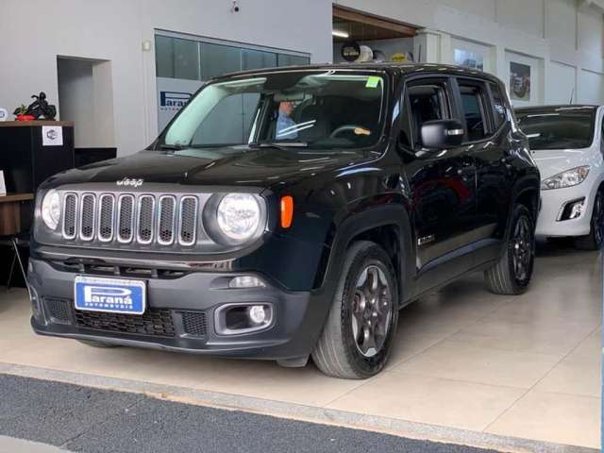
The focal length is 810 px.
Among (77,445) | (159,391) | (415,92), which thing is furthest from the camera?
(415,92)

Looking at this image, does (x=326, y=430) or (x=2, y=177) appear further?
(x=2, y=177)

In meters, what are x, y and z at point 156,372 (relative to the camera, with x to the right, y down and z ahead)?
(-0.81, 0.81, 4.48)

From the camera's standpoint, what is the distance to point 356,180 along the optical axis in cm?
405

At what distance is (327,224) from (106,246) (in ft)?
3.56

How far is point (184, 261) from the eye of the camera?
12.0ft

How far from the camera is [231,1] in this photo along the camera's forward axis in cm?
1288

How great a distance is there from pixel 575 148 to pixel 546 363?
416 centimetres

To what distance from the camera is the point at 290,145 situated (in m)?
4.54

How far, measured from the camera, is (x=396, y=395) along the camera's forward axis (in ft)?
13.2

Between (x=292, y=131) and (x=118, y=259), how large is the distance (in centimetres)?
138

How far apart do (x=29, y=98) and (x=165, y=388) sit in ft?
20.5

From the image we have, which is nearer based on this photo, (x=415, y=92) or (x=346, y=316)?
(x=346, y=316)

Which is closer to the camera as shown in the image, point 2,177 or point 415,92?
point 415,92

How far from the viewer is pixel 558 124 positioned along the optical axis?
862cm

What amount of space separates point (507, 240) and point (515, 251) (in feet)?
1.30

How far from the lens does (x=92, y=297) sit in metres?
3.88

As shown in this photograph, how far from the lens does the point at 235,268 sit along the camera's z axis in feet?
11.8

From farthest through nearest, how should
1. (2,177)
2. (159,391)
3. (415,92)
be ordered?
(2,177) > (415,92) > (159,391)

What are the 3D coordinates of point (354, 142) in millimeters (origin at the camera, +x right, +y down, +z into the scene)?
(290, -467, 4461)

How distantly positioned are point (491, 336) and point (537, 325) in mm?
467

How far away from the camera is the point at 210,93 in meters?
5.31

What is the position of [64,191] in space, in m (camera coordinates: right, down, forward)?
(-1.21, -0.18, 4.11)
